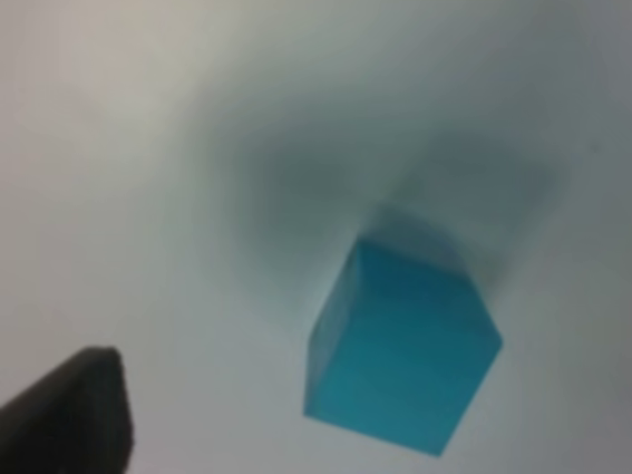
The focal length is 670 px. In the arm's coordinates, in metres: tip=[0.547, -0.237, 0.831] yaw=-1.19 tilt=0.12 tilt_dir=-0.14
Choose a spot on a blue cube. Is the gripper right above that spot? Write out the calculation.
Blue cube: at (405, 346)
Spot straight below the gripper: (361, 282)
Offset right in the picture ≈ 0.010 m
Offset up in the picture ≈ -0.014 m
Picture right, in the arm's axes = (cos(yaw), sin(yaw)) = (cos(-1.19), sin(-1.19)) = (0.372, -0.928)
Picture up, in the arm's axes = (-sin(yaw), cos(yaw)) = (0.928, 0.372)
Move = offset right · picture right + offset up · picture up = 0.010 · (0.372, -0.928) + (-0.014) · (0.928, 0.372) = (-0.009, -0.014) m
Target = tip + move = (0.547, -0.237) + (-0.009, -0.014) = (0.538, -0.251) m
Length of the move = √((-0.009)² + (-0.014)²) = 0.017 m
Lined up (within 0.02 m)? 0.017 < 0.02, so yes
